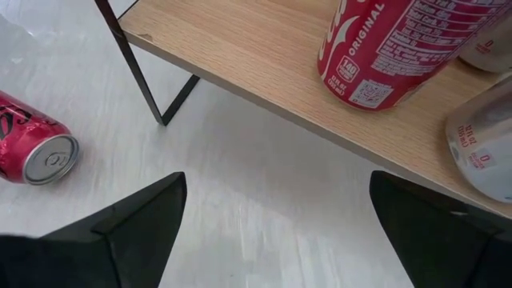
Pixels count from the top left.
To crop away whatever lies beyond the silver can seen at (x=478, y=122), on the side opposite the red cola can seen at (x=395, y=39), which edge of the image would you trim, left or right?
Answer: right
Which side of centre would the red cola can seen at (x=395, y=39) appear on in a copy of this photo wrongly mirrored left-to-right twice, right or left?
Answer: right
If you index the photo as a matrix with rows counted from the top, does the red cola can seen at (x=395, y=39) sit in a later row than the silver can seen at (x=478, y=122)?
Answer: no
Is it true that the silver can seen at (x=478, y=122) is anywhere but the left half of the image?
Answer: yes
